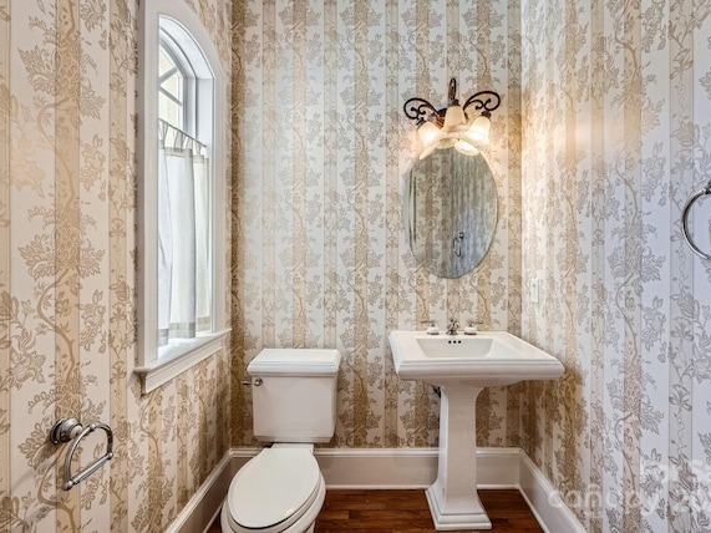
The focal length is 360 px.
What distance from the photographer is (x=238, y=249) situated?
2.05 meters

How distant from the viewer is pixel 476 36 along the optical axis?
6.55 feet

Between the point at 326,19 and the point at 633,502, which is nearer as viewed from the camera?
the point at 633,502

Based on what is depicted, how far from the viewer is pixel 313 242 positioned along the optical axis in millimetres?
2029

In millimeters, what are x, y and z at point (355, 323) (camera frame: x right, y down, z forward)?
(3, 315, 2029)

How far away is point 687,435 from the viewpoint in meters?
0.87

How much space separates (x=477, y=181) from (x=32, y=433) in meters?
2.02

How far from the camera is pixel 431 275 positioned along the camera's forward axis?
2.02 meters

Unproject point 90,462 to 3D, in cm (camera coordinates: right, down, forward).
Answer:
(-73, 54, 103)

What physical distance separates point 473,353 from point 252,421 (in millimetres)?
1280

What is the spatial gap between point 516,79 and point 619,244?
1312mm

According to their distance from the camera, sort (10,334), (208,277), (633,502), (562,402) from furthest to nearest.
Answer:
(208,277) > (562,402) > (633,502) > (10,334)

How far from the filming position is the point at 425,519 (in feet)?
5.70

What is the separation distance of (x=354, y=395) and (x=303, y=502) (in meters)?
0.79

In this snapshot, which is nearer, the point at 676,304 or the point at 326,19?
the point at 676,304

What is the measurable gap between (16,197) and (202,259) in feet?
3.22

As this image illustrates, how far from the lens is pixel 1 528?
0.78 meters

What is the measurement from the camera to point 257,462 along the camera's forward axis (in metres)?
1.52

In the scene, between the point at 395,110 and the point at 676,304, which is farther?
the point at 395,110

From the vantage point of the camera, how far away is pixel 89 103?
1.02 m

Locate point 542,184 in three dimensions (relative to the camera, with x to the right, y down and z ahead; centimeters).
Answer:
(91, -39, 173)

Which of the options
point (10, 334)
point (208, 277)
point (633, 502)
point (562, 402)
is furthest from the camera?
point (208, 277)

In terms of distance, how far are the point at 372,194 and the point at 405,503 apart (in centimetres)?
163
